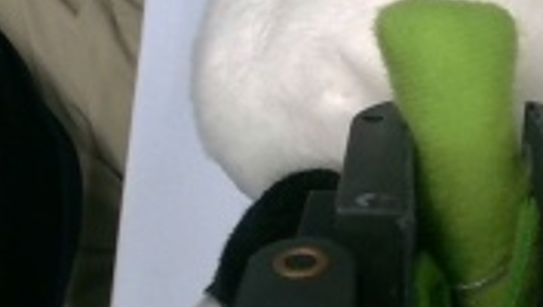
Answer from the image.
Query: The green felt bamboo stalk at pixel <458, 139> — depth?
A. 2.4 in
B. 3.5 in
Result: B
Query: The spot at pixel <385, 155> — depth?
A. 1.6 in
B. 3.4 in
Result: B
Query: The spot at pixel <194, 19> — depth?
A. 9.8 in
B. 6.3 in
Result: A
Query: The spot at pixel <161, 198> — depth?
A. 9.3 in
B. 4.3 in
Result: A
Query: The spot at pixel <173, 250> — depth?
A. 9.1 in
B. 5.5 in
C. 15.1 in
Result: A
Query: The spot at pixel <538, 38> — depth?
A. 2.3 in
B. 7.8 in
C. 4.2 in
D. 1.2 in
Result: C
